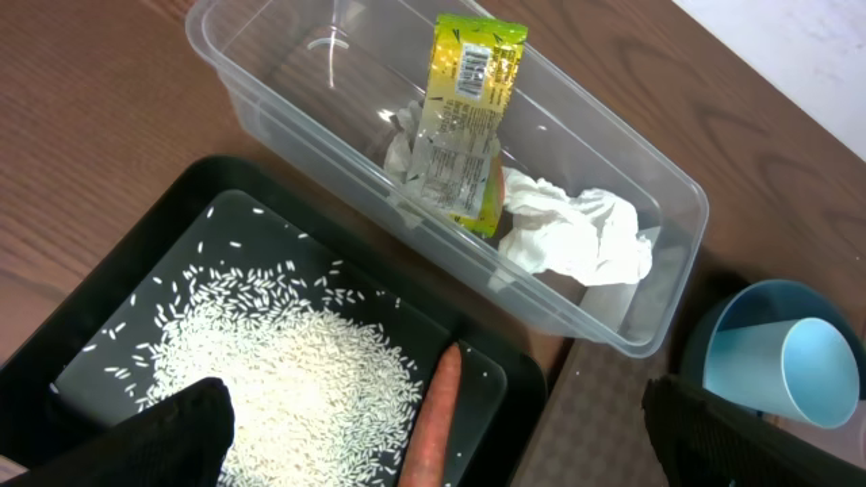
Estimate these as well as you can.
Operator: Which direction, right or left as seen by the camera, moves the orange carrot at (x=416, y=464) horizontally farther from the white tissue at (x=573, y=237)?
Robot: Left.
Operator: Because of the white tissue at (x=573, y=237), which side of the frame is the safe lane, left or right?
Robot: Left.
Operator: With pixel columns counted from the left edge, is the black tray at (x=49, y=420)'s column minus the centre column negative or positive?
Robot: Negative.
